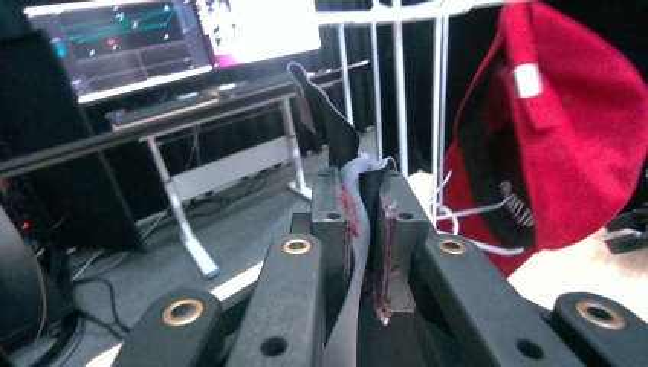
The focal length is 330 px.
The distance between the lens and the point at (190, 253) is 1.73m.
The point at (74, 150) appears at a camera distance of 0.93m.
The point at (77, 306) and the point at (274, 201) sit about 1.13m from each other.
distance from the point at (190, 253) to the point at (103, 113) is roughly 0.78m
